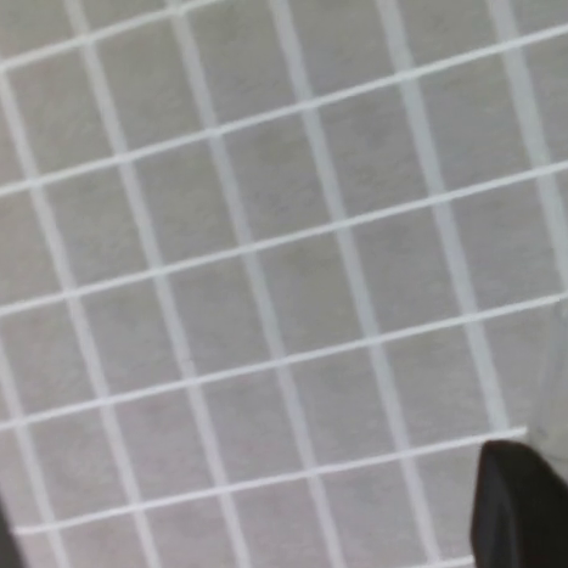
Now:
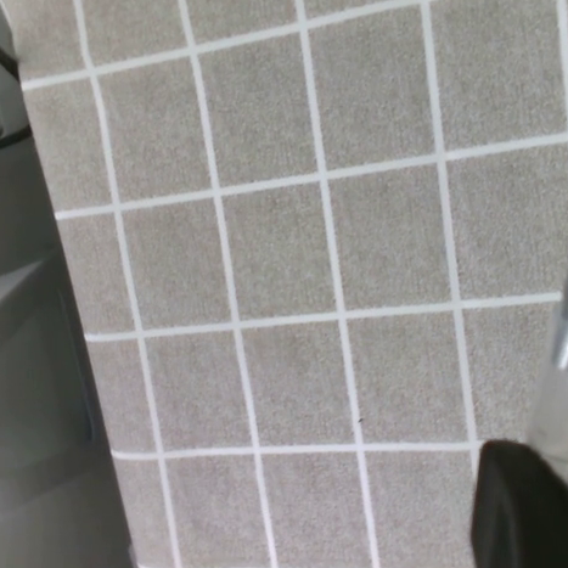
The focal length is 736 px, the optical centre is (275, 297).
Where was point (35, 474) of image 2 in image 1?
out of view
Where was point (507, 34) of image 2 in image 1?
[249, 30]
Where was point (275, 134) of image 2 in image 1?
[79, 127]
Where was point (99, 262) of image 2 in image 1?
out of view
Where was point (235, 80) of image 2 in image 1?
[39, 86]
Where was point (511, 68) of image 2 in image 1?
[256, 56]
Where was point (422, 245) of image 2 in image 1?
[212, 204]
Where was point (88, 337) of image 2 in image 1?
out of view
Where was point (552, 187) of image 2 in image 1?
[302, 146]
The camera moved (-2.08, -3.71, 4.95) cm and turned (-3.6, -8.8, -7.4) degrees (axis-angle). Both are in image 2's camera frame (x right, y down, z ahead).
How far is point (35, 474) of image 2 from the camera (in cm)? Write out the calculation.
In image 1: out of view, so can't triangulate
Depth ~ 39.4 cm
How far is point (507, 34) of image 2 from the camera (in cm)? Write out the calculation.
In image 1: (249, 30)
Lens distortion: small
Without the rotation = (249, 30) rotated by (3.6, 8.8, 7.4) degrees = (402, -20)
Disparity in x = 402 - 507 = -105 px
Pixels from centre = 402 - 275 = 127 px
Depth = (focal length * move right - pixels from centre * move ahead) / disparity = (736 * (-2.08) - 127 * 4.95) / (-105) = (-1530.88 - 628.65) / (-105) = -2159.53 / (-105) = 20.6 cm
